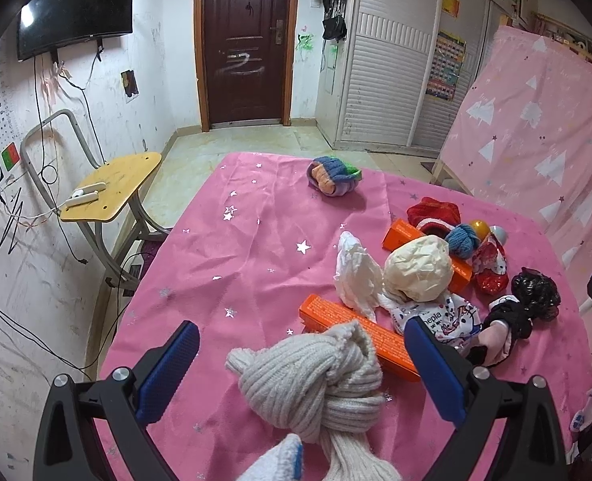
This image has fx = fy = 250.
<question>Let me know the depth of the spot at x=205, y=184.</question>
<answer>Roughly 28.7 cm.</answer>
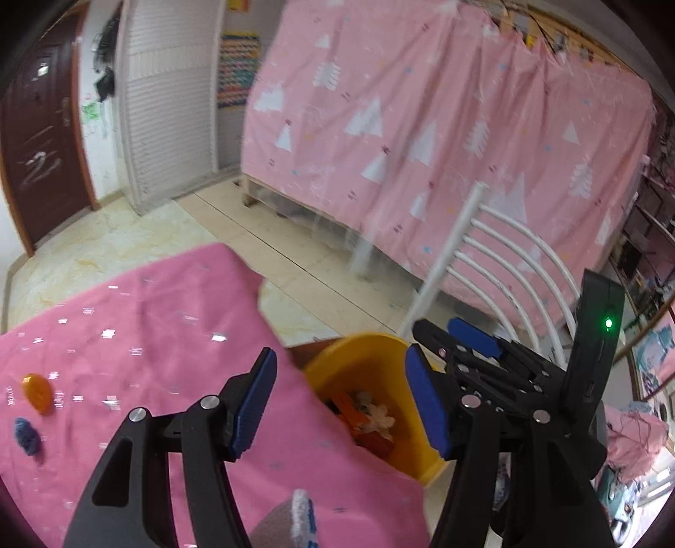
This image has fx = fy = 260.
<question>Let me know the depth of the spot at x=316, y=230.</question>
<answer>Roughly 144.4 cm.</answer>
